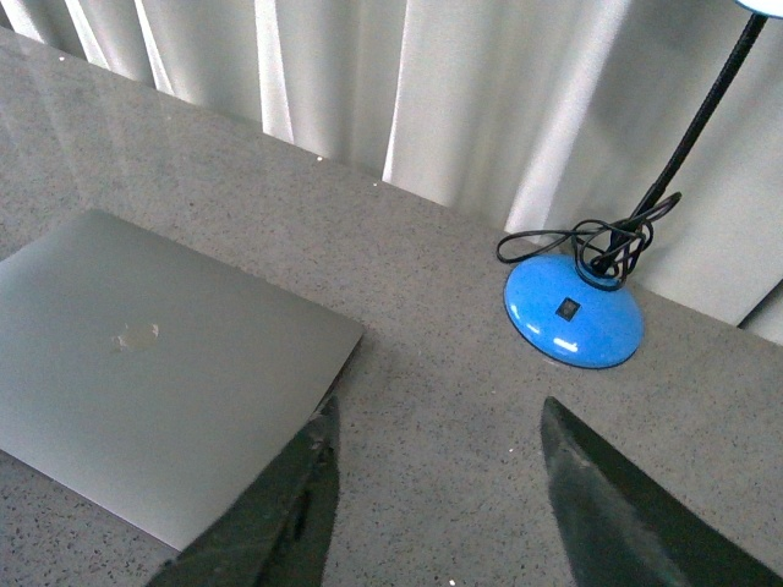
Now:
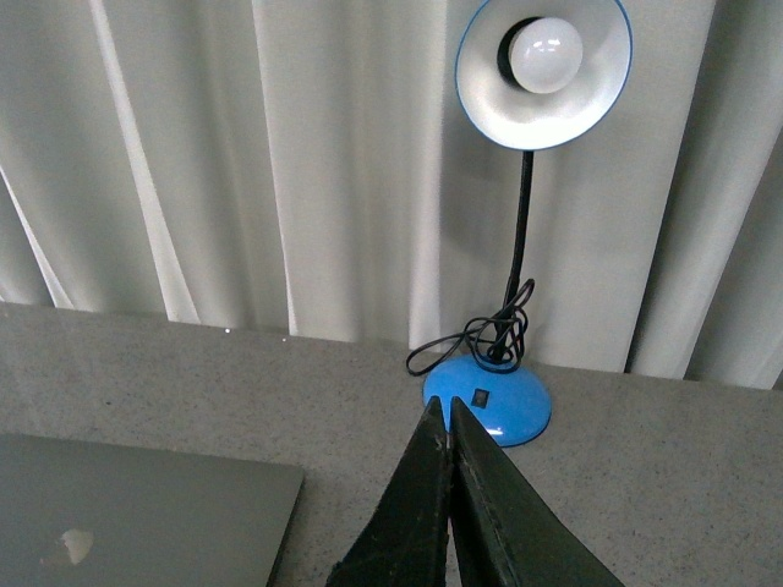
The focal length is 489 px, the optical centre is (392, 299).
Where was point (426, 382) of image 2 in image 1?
[513, 272]
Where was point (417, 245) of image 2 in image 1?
[555, 115]
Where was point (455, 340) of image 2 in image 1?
[559, 237]
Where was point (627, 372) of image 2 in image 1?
[741, 327]
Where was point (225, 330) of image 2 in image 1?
[317, 158]
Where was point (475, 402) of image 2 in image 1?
[560, 312]
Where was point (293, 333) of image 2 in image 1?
[385, 179]
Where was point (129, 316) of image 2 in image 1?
[225, 117]
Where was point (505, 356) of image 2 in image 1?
[610, 271]
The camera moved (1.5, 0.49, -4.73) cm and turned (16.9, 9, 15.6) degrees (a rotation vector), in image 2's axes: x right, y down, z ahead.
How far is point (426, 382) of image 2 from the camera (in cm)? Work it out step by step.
Match in image 1: (513, 272)
Lens distortion: small
Corrected for the turn = (513, 272) rotated by (-16.9, -9, -15.6) degrees = (444, 394)
Shift in x = 444 − 426 = 18 px
Pixels from centre = 444 − 392 = 52 px
Depth = (focal length × move right − pixels from centre × move ahead) / shift = (489 × 1.5 − 52 × (-4.73)) / 18 = (733.5 − (-245.96)) / 18 = 979.46 / 18 = 54.4 cm
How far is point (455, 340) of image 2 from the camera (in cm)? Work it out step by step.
Match in image 1: (559, 237)
Lens distortion: small
Corrected for the turn = (559, 237) rotated by (-16.9, -9, -15.6) degrees = (474, 350)
Shift in x = 474 − 455 = 19 px
Pixels from centre = 474 − 392 = 82 px
Depth = (focal length × move right − pixels from centre × move ahead) / shift = (489 × 1.5 − 82 × (-4.73)) / 19 = (733.5 − (-387.86)) / 19 = 1121.36 / 19 = 59.0 cm
